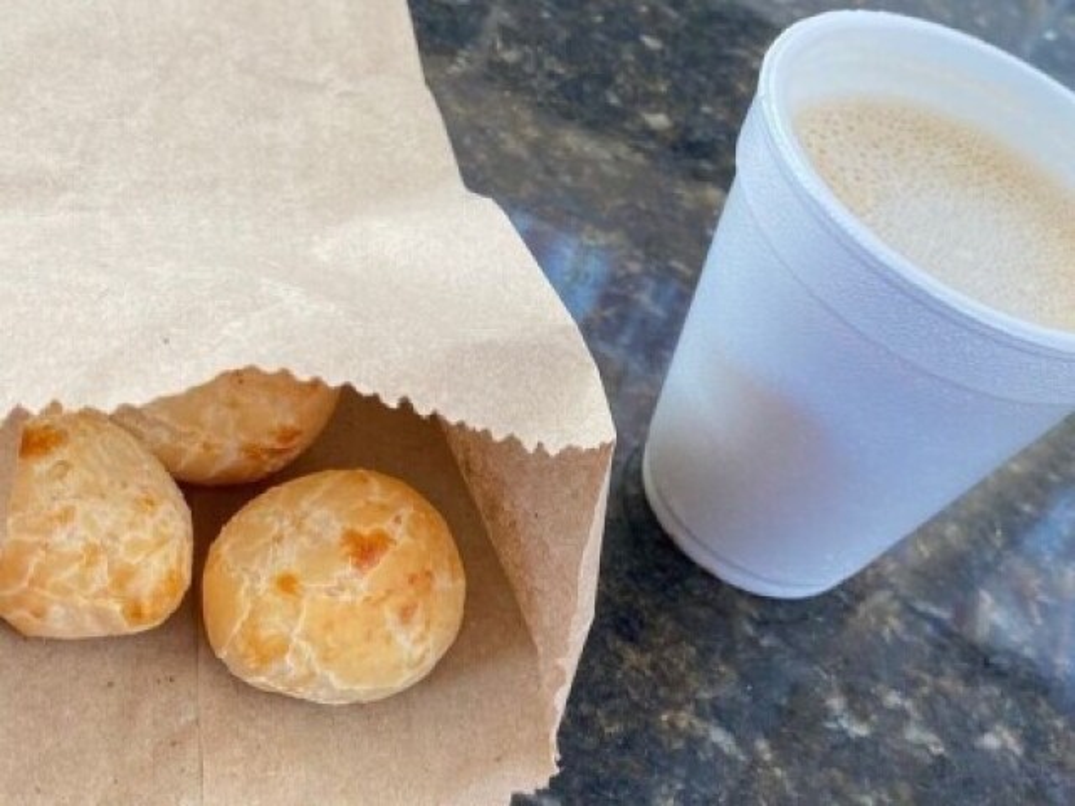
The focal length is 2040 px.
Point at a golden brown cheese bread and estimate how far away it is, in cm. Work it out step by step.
Position in the image: (333, 588)
Edge pixels: (205, 608), (461, 568)
Span in the image = √((461 - 205)² + (608 - 568)²) = 259 px
Actual span ≈ 5.3 cm
Depth = focal length × actual span / span in the image = 2040 × 5.3 / 259 = 41.7 cm
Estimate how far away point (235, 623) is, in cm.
41.5
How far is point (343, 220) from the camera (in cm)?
41.8
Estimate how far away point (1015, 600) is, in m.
0.53
